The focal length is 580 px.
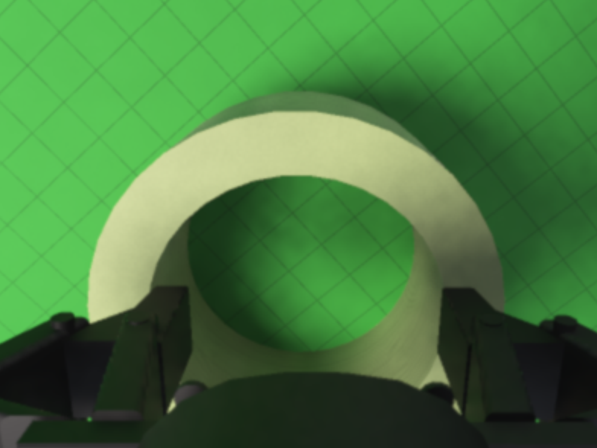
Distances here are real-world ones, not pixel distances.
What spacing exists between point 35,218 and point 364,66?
11.7cm

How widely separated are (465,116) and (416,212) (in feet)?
0.183

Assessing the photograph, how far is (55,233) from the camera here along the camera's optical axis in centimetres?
19.3

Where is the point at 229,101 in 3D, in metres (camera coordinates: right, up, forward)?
(-0.021, 0.038, 0.178)

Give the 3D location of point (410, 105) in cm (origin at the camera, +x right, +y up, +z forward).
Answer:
(3.5, 3.7, 17.7)

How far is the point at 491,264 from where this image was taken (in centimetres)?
14.2

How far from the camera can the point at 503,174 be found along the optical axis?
7.21 inches

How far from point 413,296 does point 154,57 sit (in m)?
0.110

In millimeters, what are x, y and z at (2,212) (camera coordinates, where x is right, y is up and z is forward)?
(-96, 4, 191)

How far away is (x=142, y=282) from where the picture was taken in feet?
0.476

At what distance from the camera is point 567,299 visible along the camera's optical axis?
0.645 feet

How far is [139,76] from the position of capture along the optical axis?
17.6cm

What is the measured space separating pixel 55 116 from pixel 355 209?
0.323ft

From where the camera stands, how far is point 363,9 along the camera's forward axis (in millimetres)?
168

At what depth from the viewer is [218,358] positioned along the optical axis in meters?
0.183

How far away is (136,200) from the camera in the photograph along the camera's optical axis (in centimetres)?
13.8
